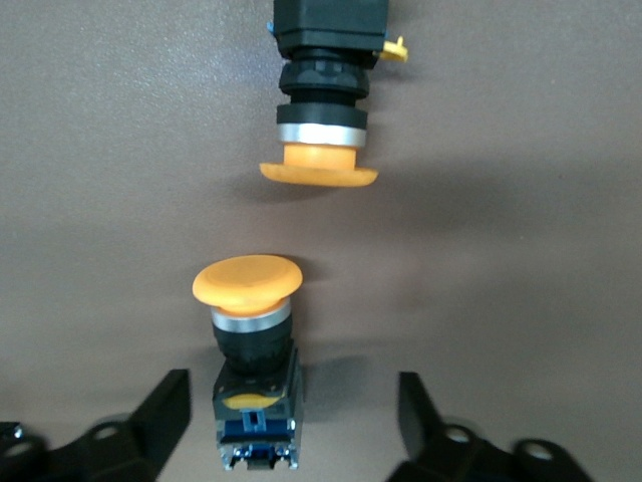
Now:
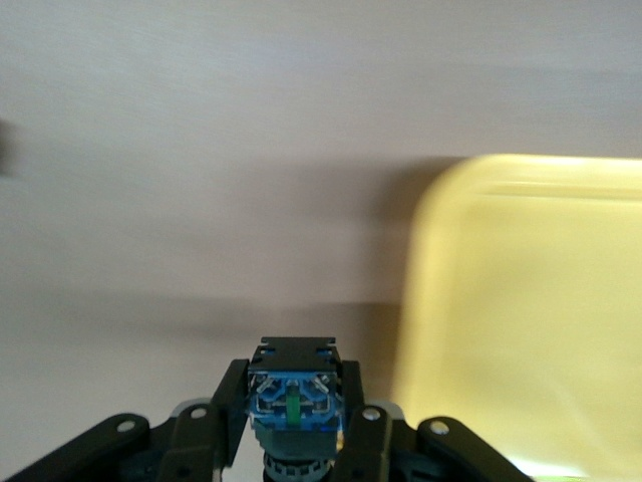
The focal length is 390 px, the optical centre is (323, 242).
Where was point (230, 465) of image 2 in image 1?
on the gripper
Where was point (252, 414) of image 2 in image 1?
on the gripper
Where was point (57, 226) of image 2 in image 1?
out of view
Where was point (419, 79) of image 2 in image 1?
out of view
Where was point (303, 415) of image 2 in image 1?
moved
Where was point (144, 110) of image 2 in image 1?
out of view
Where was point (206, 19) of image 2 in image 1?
out of view
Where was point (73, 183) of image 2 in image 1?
out of view
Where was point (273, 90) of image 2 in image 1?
out of view
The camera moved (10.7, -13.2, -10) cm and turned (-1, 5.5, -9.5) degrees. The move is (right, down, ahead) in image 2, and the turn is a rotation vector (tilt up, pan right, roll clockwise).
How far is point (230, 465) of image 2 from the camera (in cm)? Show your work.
In image 1: it moves with the camera, so can't triangulate
Estimated depth ≈ 12.7 cm
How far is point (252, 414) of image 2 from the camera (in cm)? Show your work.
In image 1: it moves with the camera, so can't triangulate
Estimated depth ≈ 14.5 cm
